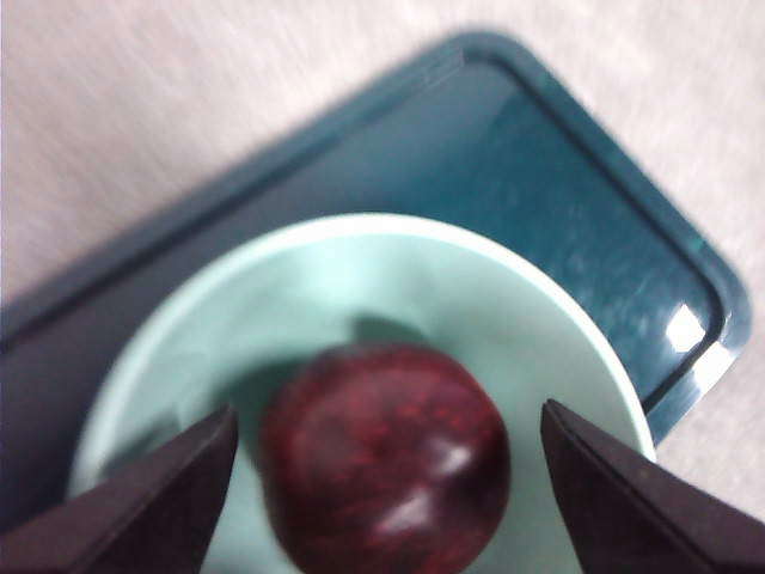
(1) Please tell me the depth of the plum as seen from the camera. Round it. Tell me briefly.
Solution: Maybe 11 cm.
